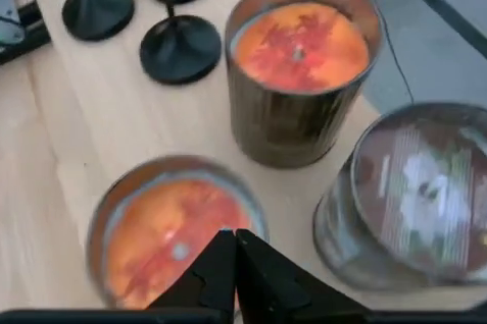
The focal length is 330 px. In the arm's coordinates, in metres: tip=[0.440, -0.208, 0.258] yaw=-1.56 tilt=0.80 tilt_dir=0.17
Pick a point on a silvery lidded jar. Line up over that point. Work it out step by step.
Silvery lidded jar: pixel (418, 199)
Where the gripper would land: (251, 305)
Offset right in the picture: about 0.076 m
Offset up in the picture: about 0.023 m
Picture right, in the arm's axes = (cos(yaw), sin(yaw)) = (cos(-1.56), sin(-1.56)) = (0.011, -1.000)
Picture up, in the arm's axes = (-sin(yaw), cos(yaw)) = (1.000, 0.011)
Move = offset right * picture right + offset up * picture up = 0.076 * (0.011, -1.000) + 0.023 * (1.000, 0.011) = (0.024, -0.076) m
Goal = tip + move = (0.440, -0.208) + (0.024, -0.076) = (0.464, -0.284) m
Distance to move = sqrt(0.024^2 + (-0.076)^2) = 0.080 m
Lined up already (within 0.02 m)? 0.080 >= 0.02, so no
